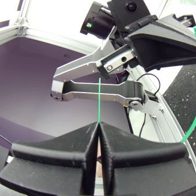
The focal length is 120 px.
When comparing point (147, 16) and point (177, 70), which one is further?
point (177, 70)

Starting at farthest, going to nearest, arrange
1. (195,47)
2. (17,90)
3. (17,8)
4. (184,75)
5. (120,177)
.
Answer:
(17,90)
(17,8)
(184,75)
(195,47)
(120,177)

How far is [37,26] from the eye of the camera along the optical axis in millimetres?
573

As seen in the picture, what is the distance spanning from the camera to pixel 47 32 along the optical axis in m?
0.591

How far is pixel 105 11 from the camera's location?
0.178 metres

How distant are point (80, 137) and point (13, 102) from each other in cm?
134.4

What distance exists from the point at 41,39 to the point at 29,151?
74.3cm

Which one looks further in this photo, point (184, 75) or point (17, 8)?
point (17, 8)

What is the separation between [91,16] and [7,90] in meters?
1.360

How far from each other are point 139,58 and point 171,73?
37.9 cm

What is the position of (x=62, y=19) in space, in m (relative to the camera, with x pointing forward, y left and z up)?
(0.586, 0.208, 0.448)

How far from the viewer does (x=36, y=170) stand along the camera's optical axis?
1.38 inches

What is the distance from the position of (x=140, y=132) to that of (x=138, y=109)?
0.174m

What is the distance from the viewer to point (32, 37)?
600 millimetres

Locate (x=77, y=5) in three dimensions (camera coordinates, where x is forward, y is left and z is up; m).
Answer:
(0.538, 0.120, 0.512)

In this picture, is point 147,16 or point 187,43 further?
point 147,16

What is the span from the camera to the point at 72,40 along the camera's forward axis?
2.052 ft

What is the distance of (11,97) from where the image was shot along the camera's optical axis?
1.096m

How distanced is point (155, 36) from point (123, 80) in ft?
2.464

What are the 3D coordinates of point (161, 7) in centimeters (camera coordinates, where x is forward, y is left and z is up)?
(49.2, -36.2, 50.6)

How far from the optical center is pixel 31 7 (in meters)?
0.514

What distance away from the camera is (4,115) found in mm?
971

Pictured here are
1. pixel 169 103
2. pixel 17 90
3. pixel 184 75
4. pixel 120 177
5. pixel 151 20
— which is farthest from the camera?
pixel 17 90
